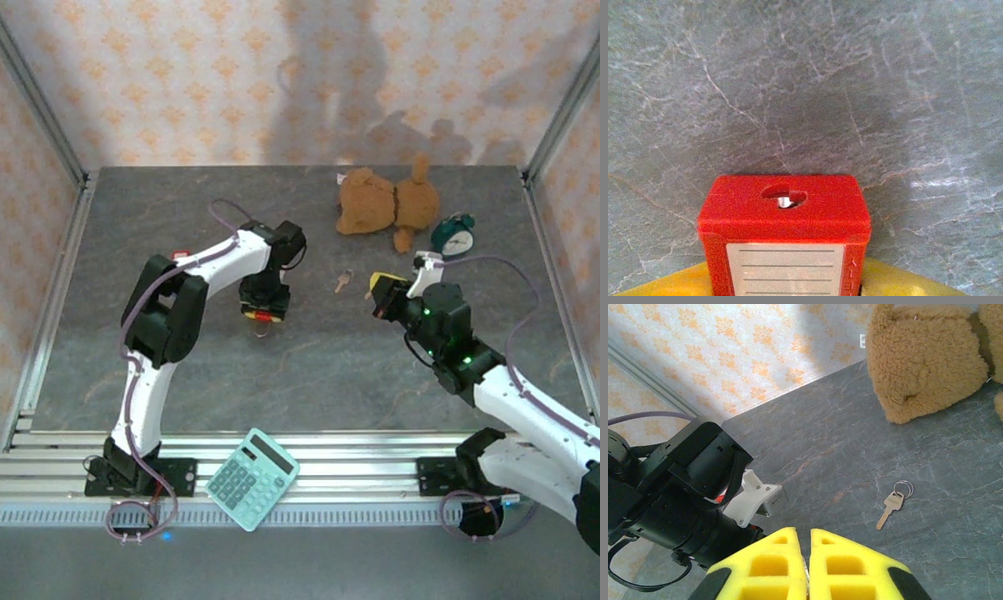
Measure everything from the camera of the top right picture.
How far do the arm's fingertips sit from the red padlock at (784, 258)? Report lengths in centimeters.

3.2

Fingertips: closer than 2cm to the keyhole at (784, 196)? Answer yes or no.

no

